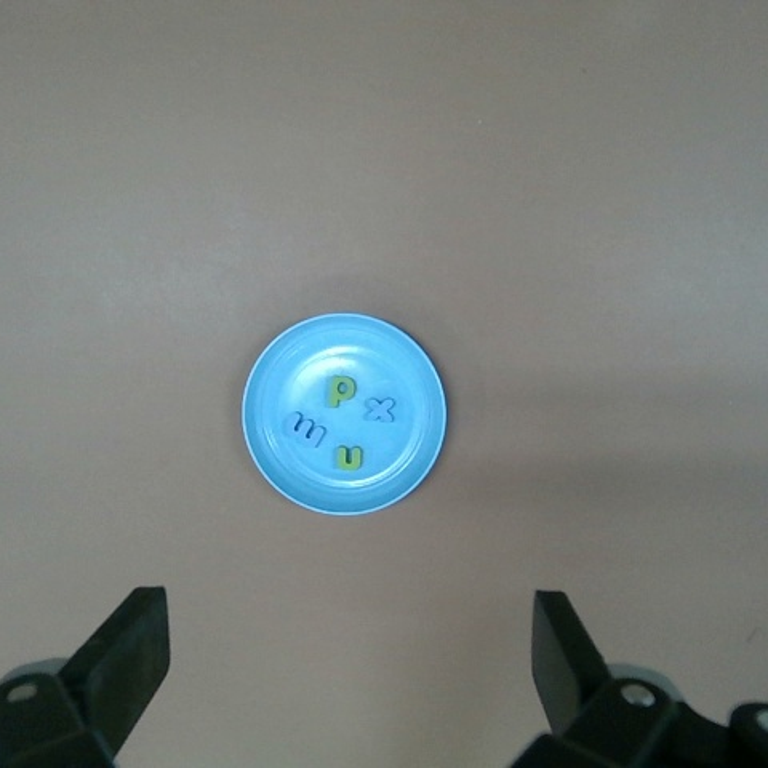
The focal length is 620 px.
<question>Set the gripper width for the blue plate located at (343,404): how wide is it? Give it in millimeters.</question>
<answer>198</answer>
